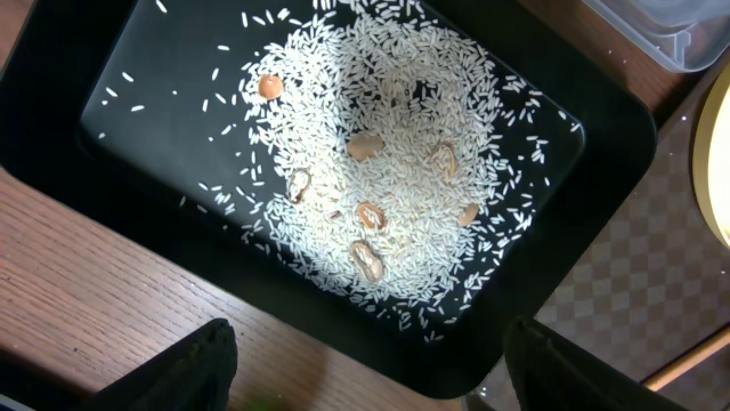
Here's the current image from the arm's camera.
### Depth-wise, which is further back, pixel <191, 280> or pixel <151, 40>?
pixel <191, 280>

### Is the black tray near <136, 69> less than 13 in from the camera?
yes

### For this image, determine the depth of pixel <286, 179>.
approx. 8.2 in

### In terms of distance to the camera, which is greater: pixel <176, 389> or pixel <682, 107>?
pixel <682, 107>

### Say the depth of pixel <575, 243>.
approx. 7.9 in

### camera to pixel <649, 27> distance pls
approx. 8.0 in

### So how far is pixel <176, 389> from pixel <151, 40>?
approx. 7.3 in

